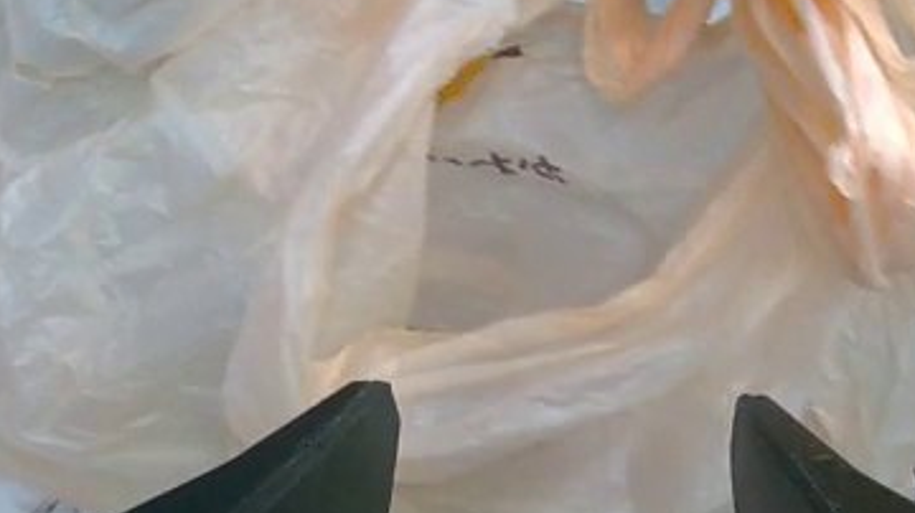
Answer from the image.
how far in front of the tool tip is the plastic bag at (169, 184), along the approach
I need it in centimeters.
6.7
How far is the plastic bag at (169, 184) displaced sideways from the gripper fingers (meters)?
0.080 to the left
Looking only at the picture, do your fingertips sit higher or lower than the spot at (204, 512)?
higher
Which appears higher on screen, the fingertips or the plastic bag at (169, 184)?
the plastic bag at (169, 184)
